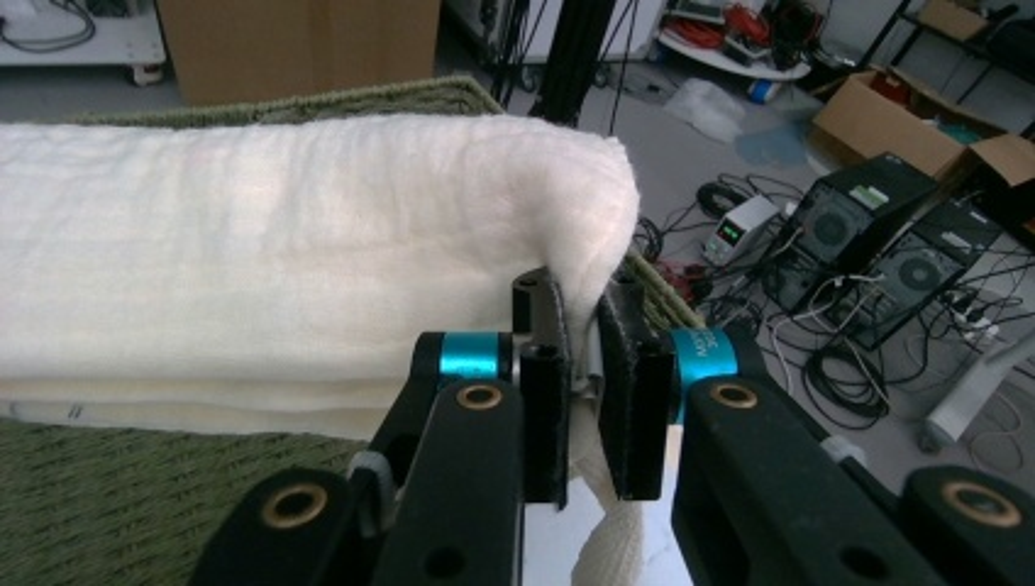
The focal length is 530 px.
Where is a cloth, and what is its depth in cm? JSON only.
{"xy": [235, 262], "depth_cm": 13.8}
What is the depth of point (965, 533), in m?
0.048
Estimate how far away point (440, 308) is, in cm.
13.8
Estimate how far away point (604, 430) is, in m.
0.088
